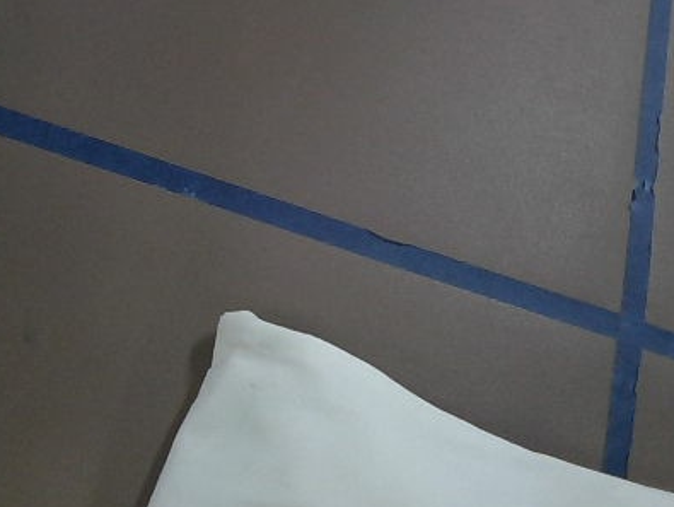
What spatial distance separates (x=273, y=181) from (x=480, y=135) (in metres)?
0.084

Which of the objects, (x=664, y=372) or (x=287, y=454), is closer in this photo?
(x=287, y=454)

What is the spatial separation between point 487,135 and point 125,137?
0.446 ft

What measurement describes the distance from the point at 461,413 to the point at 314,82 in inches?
5.16

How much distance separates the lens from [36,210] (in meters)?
0.258

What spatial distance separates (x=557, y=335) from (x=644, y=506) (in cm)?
6.2

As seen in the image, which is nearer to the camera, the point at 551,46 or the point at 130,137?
the point at 130,137

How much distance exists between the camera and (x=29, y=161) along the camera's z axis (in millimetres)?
263

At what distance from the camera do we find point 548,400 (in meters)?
0.276

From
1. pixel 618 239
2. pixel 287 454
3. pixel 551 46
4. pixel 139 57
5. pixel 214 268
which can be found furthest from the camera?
pixel 551 46

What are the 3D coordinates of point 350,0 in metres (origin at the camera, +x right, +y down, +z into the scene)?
(0.005, -0.100, 0.313)

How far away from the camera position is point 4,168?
26.1 cm

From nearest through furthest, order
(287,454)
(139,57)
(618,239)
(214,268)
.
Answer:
1. (287,454)
2. (214,268)
3. (139,57)
4. (618,239)

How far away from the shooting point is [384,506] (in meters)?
0.246

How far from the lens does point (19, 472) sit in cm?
23.3

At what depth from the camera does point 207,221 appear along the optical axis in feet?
0.886

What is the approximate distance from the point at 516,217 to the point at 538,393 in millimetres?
65

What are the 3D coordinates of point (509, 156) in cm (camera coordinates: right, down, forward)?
(6.6, -3.7, 30.7)

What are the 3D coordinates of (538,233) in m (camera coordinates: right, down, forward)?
(0.075, -0.008, 0.299)

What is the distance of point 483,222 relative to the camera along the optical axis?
0.967 ft

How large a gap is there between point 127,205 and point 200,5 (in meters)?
0.087

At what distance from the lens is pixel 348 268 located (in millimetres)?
275

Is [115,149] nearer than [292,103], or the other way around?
[115,149]
